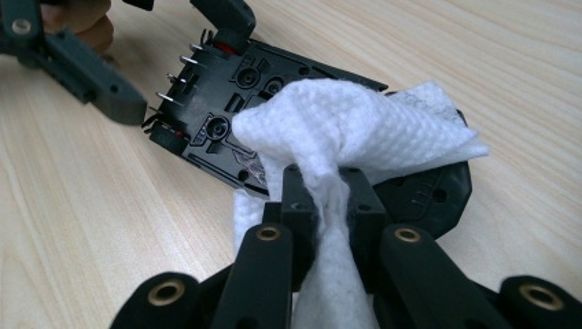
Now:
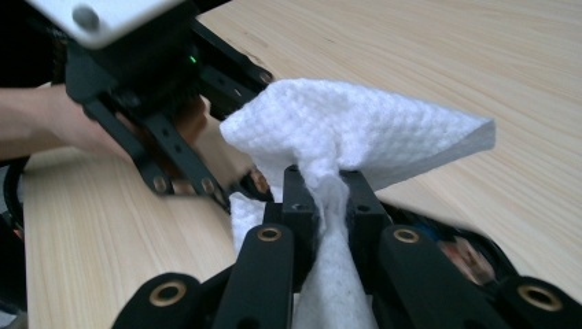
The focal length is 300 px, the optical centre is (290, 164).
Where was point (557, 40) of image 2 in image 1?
out of view
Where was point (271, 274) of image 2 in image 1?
on the gripper
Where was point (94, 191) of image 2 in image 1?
out of view
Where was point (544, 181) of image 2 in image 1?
[496, 93]
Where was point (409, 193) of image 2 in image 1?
hidden
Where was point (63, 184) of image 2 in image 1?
out of view
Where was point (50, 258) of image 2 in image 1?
out of view
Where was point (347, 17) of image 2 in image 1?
out of view
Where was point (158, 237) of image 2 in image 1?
[38, 192]
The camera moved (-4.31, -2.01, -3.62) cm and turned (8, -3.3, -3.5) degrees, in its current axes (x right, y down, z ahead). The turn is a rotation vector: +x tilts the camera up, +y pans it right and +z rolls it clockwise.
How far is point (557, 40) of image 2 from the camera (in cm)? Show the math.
In image 1: out of view, so can't triangulate
Estimated depth ≈ 27.7 cm
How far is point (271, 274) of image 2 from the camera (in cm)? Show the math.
In image 1: it moves with the camera, so can't triangulate
Estimated depth ≈ 5.6 cm
